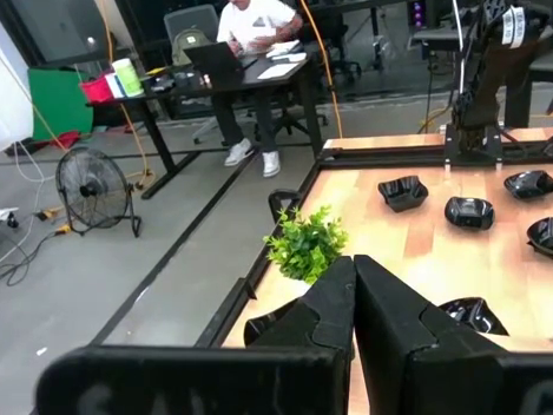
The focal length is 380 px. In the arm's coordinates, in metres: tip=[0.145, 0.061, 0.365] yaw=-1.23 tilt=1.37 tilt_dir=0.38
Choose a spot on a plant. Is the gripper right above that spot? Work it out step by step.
Plant: pixel (307, 248)
Going straight down, the gripper lands: below the image
Error right in the image: about -0.073 m
Error up in the image: about 0.352 m
Image right, in the arm's axes = (cos(yaw), sin(yaw)) = (cos(-1.23), sin(-1.23)) = (0.334, -0.942)
Image up, in the arm's axes = (-sin(yaw), cos(yaw)) = (0.942, 0.334)
Move = error right * image right + error up * image up = -0.073 * (0.334, -0.942) + 0.352 * (0.942, 0.334) = (0.307, 0.186) m
New position = tip + move = (0.145, 0.061) + (0.307, 0.186) = (0.452, 0.247) m
Length of the move = sqrt(0.307^2 + 0.186^2) = 0.359 m
Lined up (within 0.02 m)? 0.359 >= 0.02, so no
